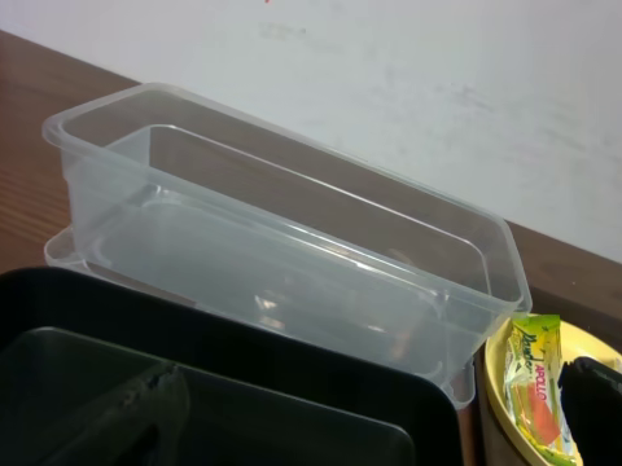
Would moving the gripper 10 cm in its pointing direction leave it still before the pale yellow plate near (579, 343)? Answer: Yep.
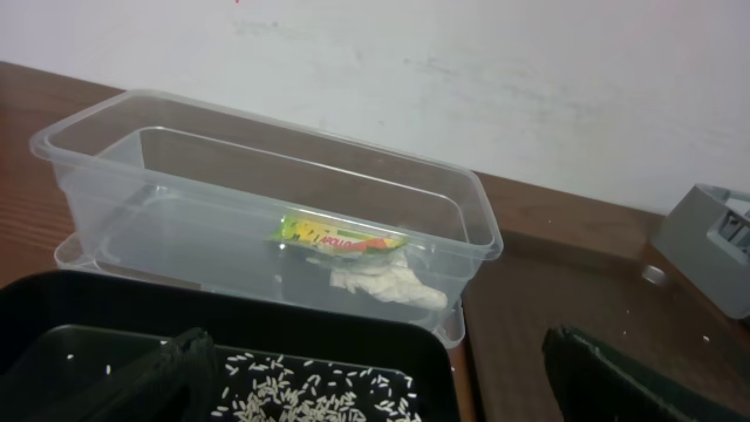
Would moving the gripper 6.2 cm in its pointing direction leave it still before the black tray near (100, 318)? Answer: Yep.
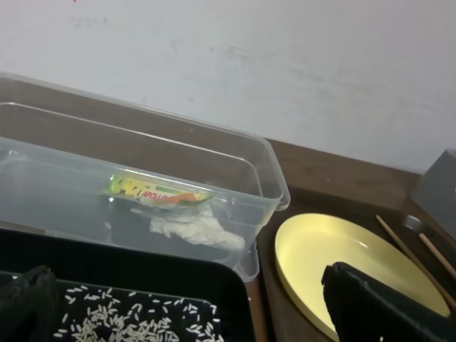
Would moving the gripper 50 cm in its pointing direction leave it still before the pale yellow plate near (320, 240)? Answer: Nope.
